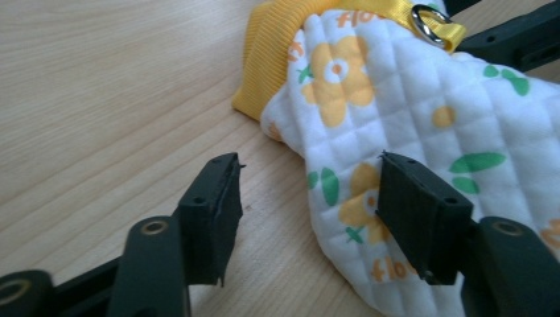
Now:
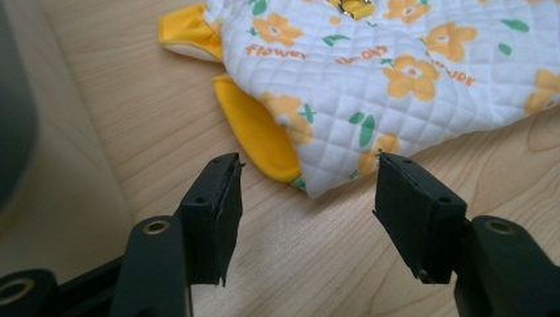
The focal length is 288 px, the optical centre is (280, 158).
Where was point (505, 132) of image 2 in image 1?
hidden
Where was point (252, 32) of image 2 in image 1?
moved
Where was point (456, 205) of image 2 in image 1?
on the gripper
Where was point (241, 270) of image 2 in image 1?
out of view
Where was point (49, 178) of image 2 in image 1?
out of view
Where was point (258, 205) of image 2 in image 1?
hidden
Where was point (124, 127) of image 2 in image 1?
out of view
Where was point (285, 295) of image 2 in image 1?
out of view
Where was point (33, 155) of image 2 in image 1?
out of view
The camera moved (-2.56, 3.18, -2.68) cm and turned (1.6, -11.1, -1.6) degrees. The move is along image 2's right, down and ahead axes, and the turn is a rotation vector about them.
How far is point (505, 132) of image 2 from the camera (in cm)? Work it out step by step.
In image 1: hidden, so can't triangulate
Estimated depth ≈ 16.2 cm
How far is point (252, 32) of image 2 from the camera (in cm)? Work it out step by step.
In image 1: it moved, so can't triangulate
Estimated depth ≈ 16.1 cm
